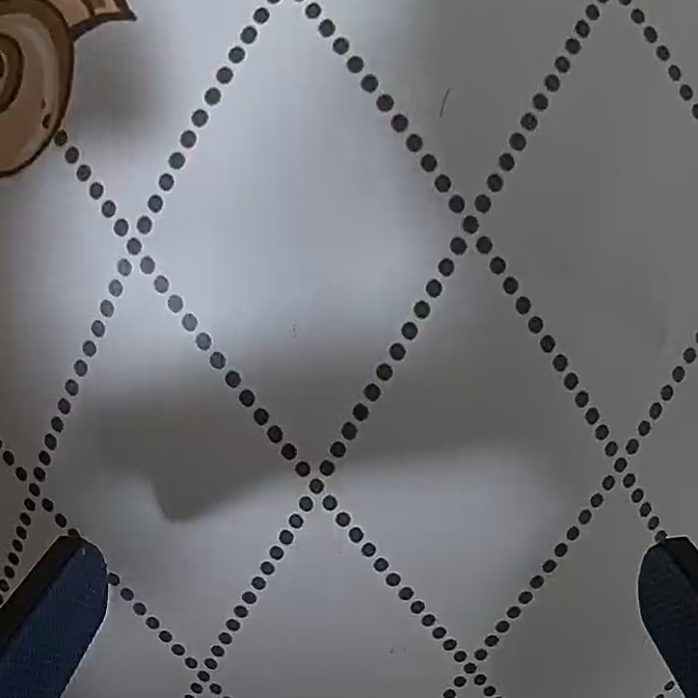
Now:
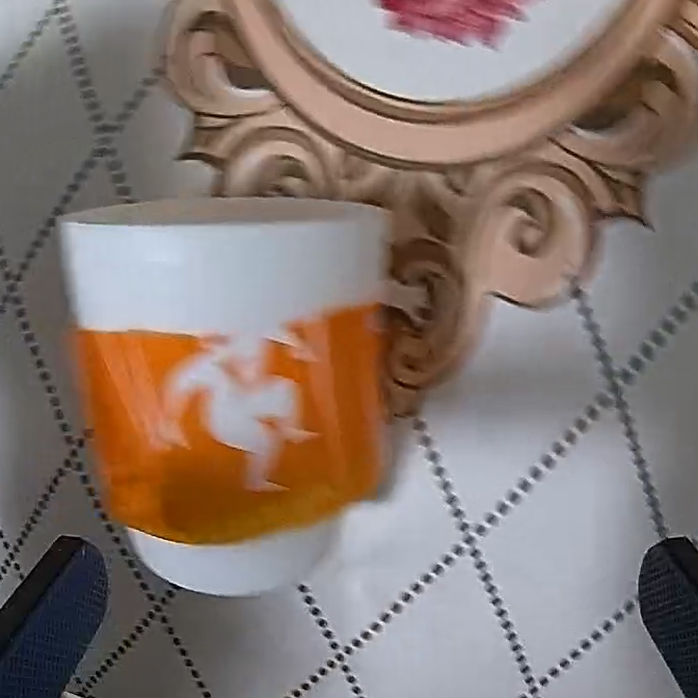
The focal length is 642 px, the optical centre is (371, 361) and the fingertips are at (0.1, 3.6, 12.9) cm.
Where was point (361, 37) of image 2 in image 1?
out of view
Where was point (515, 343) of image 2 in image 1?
[12, 225]
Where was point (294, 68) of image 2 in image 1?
out of view
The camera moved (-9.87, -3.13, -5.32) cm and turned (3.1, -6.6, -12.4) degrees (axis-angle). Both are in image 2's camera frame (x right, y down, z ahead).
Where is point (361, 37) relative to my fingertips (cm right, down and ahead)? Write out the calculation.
Match in image 1: out of view, so can't triangulate
Depth: about 17.5 cm
Right of the camera: about -0.3 cm
Down from the camera: about -9.7 cm
From the fingertips = (right, down, depth) - fingertips = (-0.3, -9.7, 17.5) - (0.1, 3.6, 12.9) = (-0.4, -13.3, 4.6) cm
If I closed now, would that point be between the fingertips? no
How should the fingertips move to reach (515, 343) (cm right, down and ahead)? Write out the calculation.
Match in image 1: (12, 225)
Lens distortion: too large to triangulate
Depth: about 17.8 cm
Right of the camera = (x - centre x) * depth / focal length = (515 - 371) * 17.8 / 642 = 4.0 cm
Down from the camera = (y - centre y) * depth / focal length = (343 - 361) * 17.8 / 642 = -0.5 cm
From the fingertips = (right, down, depth) - fingertips = (4.0, -0.5, 17.8) - (0.1, 3.6, 12.9) = (3.9, -4.1, 4.9) cm
If I closed now, would that point be between the fingertips? no
